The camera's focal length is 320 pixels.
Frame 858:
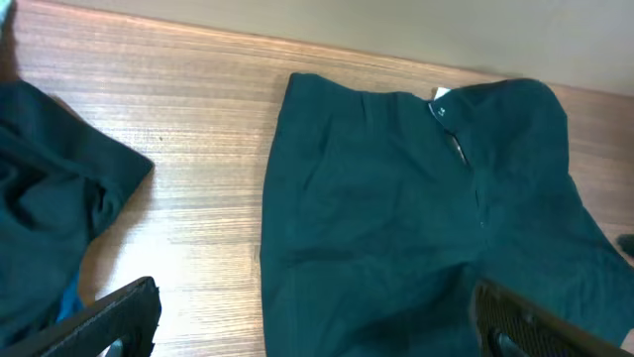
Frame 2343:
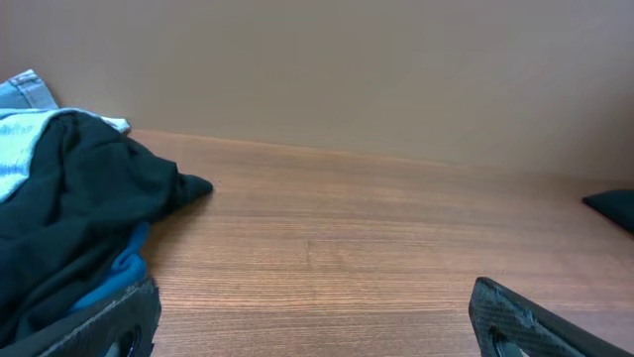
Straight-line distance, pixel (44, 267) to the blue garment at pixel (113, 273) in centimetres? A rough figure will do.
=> 5
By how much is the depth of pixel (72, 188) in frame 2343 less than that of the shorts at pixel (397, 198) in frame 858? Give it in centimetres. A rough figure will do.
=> 15
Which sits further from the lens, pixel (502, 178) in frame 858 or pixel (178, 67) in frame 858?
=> pixel (502, 178) in frame 858
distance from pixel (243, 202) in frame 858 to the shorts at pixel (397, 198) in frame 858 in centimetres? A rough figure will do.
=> 20
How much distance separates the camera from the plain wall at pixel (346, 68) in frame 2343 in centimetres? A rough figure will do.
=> 57
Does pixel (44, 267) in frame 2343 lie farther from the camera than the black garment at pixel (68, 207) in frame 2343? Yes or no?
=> no
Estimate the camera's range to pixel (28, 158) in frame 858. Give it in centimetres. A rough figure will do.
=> 29
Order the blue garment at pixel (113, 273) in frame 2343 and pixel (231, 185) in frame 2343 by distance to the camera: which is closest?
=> blue garment at pixel (113, 273) in frame 2343
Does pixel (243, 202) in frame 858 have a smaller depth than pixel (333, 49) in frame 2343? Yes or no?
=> yes
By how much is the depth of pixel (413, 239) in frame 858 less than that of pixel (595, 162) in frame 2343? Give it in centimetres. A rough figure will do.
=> 34
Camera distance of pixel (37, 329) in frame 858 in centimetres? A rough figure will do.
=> 28
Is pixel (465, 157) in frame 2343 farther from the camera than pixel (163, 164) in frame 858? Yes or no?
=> yes
